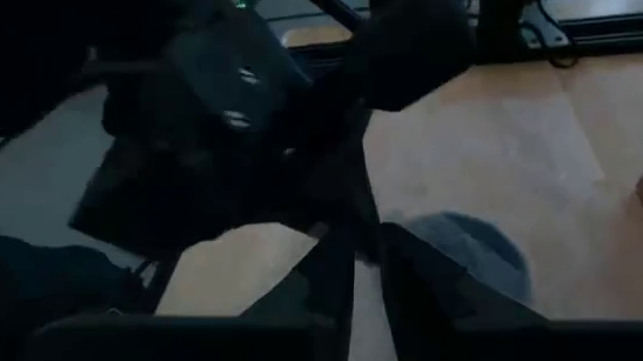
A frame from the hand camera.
(1) Is point (382,208) or is point (564,78) the farther one from the camera?
Solution: point (564,78)
(2) How far from the camera would you say point (578,191) is?
Solution: 14.4 in
(3) For this photo, is point (570,22) or point (382,174) closer to the camera?
Solution: point (382,174)
(4) How far does the camera sit from point (623,12)?
Solution: 21.0 in
(5) Give me the range from the camera to point (529,199).
Solution: 14.5 in
(6) What is the Euclidean distance between point (382,208) and point (564,78)?
Solution: 12.7 in
(7) What's the distance between point (529,199) and point (578,191)?
Solution: 1.9 in
